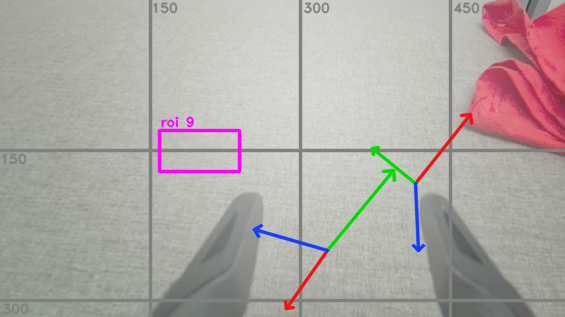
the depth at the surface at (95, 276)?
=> The surface at (95, 276) sits about 0.153m away.
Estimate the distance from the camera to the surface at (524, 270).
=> Maybe 0.139m.
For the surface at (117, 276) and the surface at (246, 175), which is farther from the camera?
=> The surface at (246, 175) sits farther back.
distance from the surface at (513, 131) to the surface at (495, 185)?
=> It comes to 0.038m.
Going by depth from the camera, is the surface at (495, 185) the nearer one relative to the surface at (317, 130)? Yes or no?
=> yes
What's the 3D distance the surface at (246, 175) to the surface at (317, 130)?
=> Close to 0.044m.
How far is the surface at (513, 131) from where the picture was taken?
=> Roughly 0.189m.
